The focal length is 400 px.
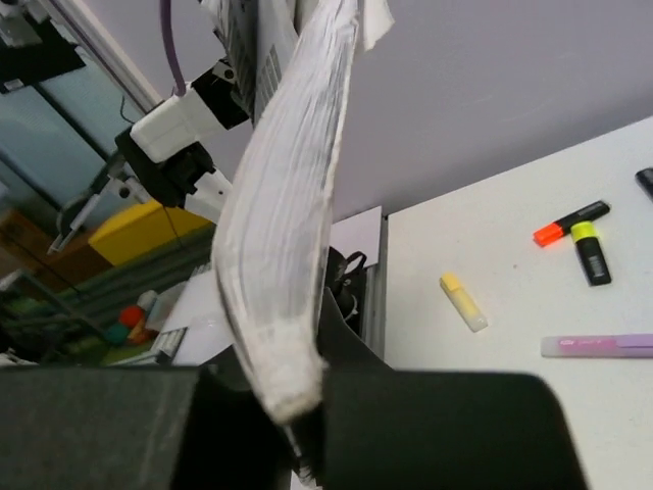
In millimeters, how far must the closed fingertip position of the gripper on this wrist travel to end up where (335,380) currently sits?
116

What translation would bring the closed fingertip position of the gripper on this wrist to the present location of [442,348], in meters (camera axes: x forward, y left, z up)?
(0.399, -0.165, -0.118)

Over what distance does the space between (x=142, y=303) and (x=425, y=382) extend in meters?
3.51

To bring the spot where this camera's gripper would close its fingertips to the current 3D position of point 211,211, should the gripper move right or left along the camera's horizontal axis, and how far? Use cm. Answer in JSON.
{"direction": "left", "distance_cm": 16.3}

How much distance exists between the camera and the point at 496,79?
0.70 metres

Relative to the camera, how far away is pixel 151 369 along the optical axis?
34 mm

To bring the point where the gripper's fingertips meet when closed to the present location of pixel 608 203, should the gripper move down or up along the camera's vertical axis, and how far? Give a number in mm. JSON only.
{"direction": "up", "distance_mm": 86}

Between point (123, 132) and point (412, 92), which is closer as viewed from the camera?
point (123, 132)

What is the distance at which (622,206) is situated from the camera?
56.1 centimetres

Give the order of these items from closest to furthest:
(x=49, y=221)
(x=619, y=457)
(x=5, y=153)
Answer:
1. (x=619, y=457)
2. (x=5, y=153)
3. (x=49, y=221)

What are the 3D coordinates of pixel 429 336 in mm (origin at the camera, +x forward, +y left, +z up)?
(575, -147, -123)

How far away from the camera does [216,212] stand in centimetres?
58.8

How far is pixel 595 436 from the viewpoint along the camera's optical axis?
0.39 meters

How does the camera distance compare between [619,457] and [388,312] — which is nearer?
[619,457]

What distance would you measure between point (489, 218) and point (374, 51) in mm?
355

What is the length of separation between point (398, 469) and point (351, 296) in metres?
0.64

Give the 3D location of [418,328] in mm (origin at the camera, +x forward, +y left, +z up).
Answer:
(596, -137, -115)

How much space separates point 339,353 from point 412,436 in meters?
0.06

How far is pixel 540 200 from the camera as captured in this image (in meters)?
0.65

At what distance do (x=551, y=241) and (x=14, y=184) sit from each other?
5.14 meters

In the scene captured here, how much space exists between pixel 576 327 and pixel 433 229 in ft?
1.06

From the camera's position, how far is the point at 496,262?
60.7cm

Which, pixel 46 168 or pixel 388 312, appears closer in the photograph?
pixel 388 312

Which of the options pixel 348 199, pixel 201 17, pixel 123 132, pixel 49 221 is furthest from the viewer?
pixel 49 221

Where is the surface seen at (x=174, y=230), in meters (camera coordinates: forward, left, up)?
(3.886, 1.480, 0.202)

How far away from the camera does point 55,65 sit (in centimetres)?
73.2

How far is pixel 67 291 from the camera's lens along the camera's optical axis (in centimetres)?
435.9
